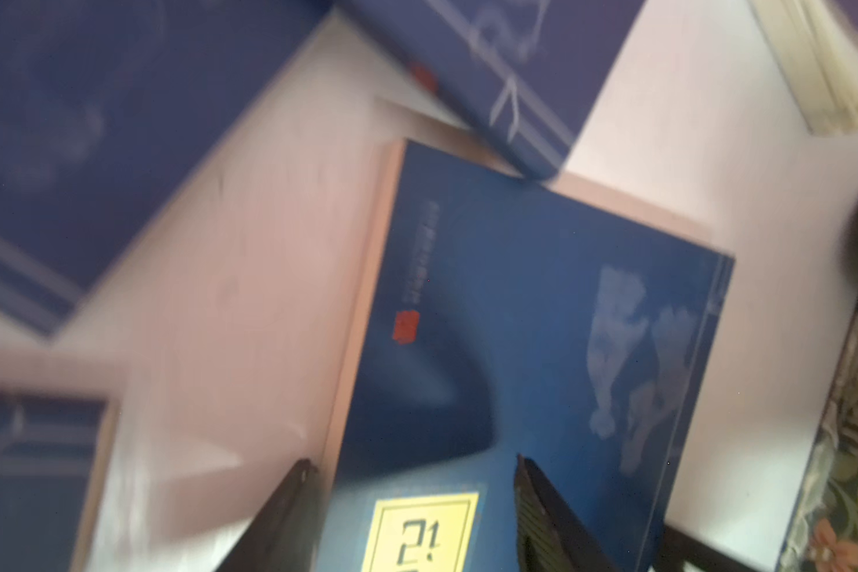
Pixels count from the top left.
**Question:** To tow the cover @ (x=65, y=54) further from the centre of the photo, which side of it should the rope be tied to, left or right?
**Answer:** left

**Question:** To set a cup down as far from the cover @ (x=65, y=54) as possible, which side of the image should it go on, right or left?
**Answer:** right

